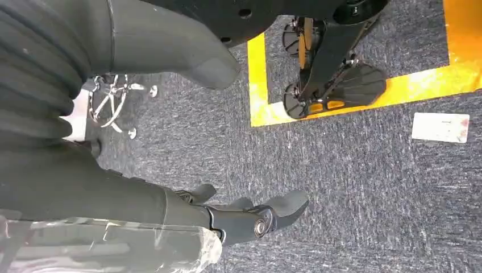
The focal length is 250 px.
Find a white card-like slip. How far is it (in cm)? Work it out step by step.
Location: (440, 127)
Endpoints: (439, 141), (441, 113)
Size in pixels = √((441 − 439)² + (141 − 113)²) = 28 px
Actual size ≈ 5.7 cm
Depth = focal length × actual size ÷ size in pixels = 250 × 5.7 ÷ 28 = 50.9 cm
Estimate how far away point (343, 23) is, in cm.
26.4
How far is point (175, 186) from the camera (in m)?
0.912
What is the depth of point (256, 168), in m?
0.728
